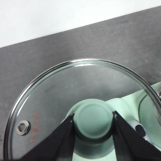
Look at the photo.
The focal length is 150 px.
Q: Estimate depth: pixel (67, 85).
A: 174 mm
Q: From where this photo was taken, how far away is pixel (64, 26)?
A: 540 mm
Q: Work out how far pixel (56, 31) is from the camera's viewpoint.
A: 544 mm
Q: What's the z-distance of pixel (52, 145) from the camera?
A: 79 mm
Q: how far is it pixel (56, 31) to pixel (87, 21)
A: 115 mm
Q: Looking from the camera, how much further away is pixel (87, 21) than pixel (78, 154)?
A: 447 mm
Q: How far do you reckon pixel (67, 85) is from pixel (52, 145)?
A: 99 mm
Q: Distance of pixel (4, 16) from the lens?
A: 430 mm
